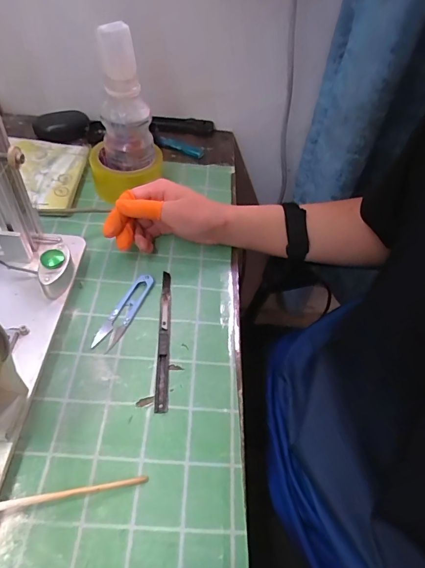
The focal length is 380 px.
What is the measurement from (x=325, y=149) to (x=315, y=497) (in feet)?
1.592

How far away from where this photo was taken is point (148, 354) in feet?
1.262

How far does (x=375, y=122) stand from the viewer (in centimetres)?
52.6

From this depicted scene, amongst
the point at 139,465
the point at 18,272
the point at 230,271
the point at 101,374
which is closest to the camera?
the point at 139,465

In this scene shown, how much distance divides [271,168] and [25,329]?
1.731 feet

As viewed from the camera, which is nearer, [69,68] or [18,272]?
[18,272]

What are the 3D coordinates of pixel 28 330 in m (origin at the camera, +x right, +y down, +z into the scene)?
(-0.177, 0.045, 0.367)

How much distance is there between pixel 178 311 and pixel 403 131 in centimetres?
48.6

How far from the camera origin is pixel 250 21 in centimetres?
52.4

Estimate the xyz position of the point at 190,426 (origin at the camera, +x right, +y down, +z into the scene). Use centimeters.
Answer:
(-2.0, 12.8, 34.3)

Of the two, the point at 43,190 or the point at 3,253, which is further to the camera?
the point at 43,190

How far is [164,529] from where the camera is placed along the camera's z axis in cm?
29.2

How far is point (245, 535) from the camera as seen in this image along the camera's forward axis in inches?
11.57

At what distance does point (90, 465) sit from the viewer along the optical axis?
316 millimetres

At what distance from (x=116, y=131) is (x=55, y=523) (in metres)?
0.404

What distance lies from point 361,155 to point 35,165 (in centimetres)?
46.6

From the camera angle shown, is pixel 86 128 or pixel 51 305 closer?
pixel 51 305

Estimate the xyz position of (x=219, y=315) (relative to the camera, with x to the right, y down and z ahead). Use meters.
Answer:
(0.007, 0.034, 0.423)

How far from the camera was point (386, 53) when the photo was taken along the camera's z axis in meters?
0.466

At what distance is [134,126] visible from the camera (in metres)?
0.457

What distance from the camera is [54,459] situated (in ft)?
1.041

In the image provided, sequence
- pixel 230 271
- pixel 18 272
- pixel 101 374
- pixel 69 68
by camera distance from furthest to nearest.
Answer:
pixel 69 68 → pixel 230 271 → pixel 18 272 → pixel 101 374

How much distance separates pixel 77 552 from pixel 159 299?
23.7cm
